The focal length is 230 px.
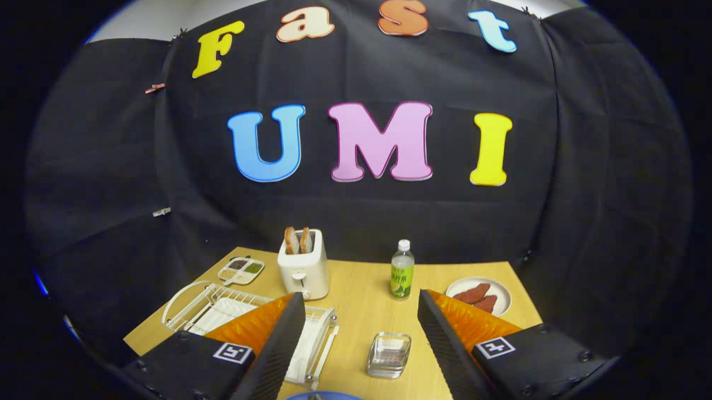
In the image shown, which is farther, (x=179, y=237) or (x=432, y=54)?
(x=179, y=237)

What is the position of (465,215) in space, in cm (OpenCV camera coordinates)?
(40.9, 6.6, 79.6)

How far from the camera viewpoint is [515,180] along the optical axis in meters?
0.74

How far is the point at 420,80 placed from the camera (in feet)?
2.20

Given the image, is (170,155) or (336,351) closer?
(336,351)

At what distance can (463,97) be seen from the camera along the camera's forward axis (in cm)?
67.2

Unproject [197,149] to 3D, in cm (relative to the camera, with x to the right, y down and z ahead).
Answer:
(-70.6, -25.8, 83.5)

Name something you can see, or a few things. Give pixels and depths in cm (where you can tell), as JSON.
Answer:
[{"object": "wooden table", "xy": [364, 300], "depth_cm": 60.0}, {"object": "white toaster", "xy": [303, 268], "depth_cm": 55.2}, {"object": "clear glass container", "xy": [389, 355]}, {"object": "green-labelled bottle", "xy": [401, 271], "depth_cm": 55.0}, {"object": "small divided dish", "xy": [241, 269], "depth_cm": 72.1}, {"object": "white wire dish rack", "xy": [201, 307]}]

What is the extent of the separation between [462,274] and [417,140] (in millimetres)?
537

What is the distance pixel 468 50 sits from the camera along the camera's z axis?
1.987 feet

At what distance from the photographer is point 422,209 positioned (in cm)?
80.5

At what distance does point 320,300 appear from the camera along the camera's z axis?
60.3 cm

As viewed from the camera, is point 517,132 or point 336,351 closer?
point 336,351

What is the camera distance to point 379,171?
78.0cm

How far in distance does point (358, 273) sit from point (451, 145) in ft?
1.94

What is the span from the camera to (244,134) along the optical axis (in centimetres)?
79.0

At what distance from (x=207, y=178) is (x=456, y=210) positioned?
1.04 metres

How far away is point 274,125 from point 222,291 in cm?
67.3
